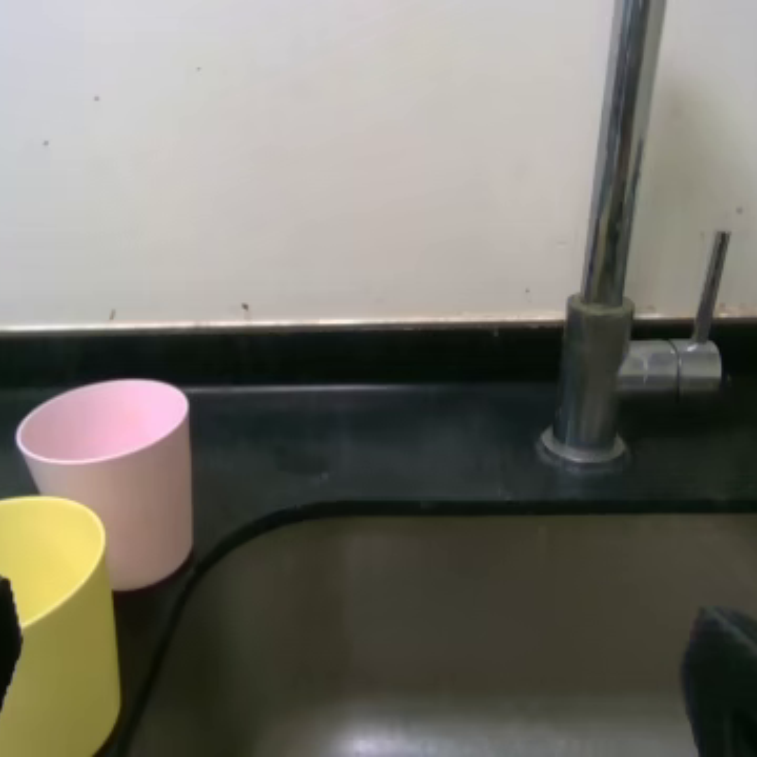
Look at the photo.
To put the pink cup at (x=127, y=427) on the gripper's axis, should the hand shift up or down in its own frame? down
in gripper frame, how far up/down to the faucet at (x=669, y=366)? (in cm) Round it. 9 centimetres down
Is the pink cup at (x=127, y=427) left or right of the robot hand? left
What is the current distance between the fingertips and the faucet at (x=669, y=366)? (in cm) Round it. 33 centimetres
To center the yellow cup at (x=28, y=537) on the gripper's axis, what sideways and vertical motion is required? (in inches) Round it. 5 inches to the left and 4 inches down
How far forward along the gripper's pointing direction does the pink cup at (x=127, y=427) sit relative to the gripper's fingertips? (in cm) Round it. 22 centimetres
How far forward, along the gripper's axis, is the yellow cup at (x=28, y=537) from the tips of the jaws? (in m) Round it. 0.13 metres
